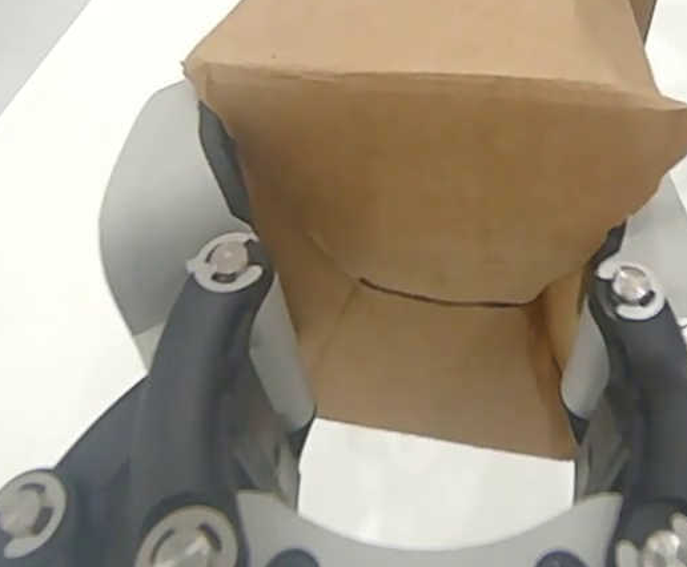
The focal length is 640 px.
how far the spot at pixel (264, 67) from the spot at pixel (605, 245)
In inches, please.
The distance is about 2.4in.
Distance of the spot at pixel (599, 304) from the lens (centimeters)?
That's 8.7cm.
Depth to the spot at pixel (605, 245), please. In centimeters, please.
That's 9.8cm.
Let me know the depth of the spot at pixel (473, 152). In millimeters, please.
The depth is 96mm.
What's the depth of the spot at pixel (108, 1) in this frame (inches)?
It's 22.4in away.
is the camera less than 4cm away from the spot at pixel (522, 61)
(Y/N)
N.
